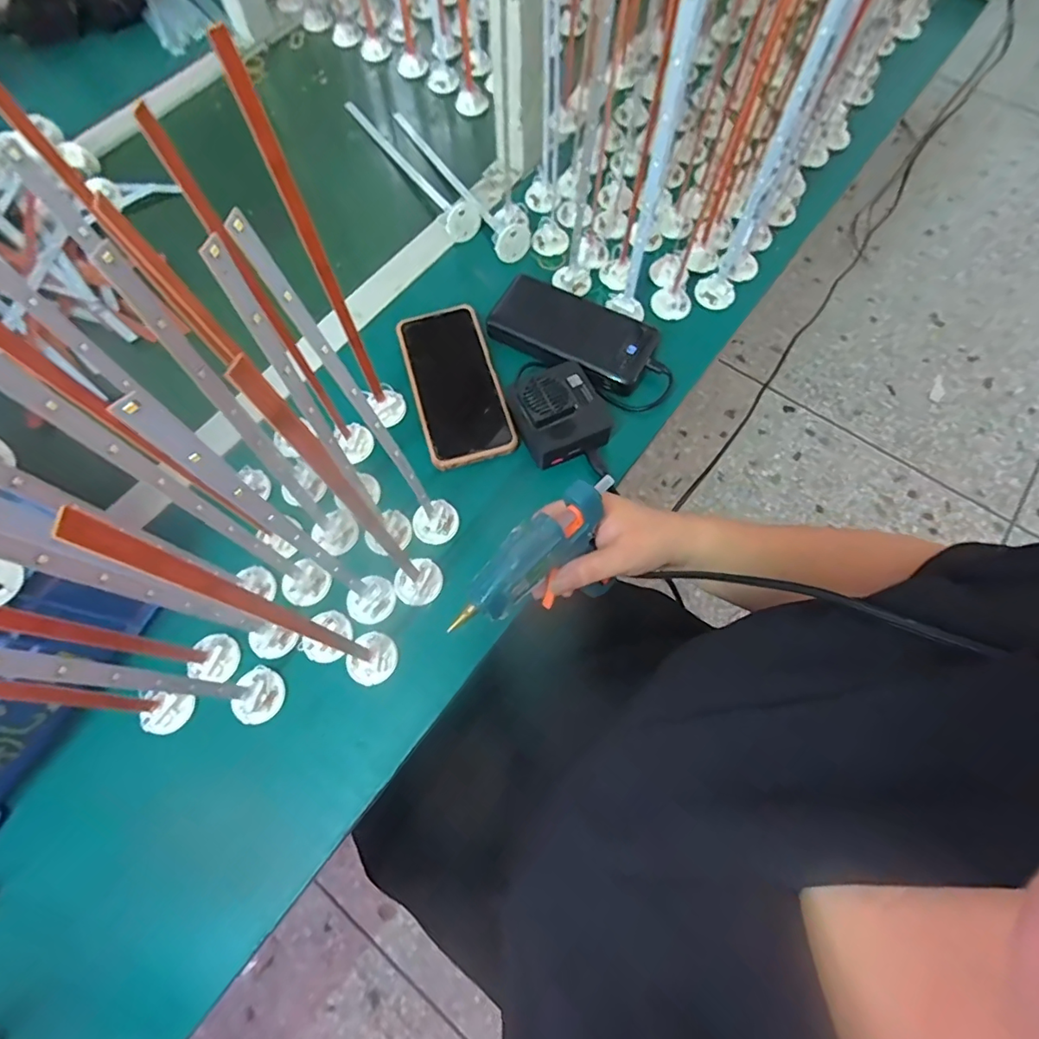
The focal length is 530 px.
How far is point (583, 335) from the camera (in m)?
0.509
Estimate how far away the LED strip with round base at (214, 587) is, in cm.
28.2
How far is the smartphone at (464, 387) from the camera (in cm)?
50.2
